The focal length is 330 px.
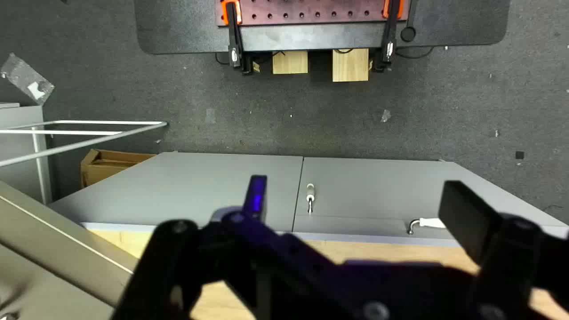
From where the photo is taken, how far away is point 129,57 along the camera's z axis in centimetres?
170.9

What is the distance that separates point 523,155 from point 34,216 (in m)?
1.860

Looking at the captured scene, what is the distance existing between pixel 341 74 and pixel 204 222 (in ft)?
3.038

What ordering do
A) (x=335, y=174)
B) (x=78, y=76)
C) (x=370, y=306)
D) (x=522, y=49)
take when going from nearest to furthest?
(x=370, y=306), (x=335, y=174), (x=522, y=49), (x=78, y=76)

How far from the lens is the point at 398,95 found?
157.7cm

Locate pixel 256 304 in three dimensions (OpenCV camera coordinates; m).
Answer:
(-0.010, 0.045, 0.104)

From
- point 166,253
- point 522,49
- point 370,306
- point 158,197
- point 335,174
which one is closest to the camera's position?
point 370,306

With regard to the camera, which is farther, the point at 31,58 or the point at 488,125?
the point at 31,58

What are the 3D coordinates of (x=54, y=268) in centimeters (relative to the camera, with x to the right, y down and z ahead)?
(-39.3, 18.1, 55.2)

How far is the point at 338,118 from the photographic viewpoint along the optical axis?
1.633 meters

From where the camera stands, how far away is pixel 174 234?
104mm

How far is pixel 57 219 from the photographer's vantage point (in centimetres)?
61.6

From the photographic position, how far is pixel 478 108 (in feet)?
5.055

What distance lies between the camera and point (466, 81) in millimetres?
1523

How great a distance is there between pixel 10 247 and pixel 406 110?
5.004 ft

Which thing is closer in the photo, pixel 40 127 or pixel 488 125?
pixel 488 125

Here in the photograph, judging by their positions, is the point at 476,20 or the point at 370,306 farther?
the point at 476,20

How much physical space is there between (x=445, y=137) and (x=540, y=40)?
0.568 m

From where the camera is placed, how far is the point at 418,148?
1611 mm

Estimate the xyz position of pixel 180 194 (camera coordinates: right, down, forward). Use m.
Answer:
(-0.301, 0.094, 0.928)

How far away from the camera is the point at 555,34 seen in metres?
1.435

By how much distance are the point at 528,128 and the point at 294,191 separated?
1.263 meters

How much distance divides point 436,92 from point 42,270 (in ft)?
5.214
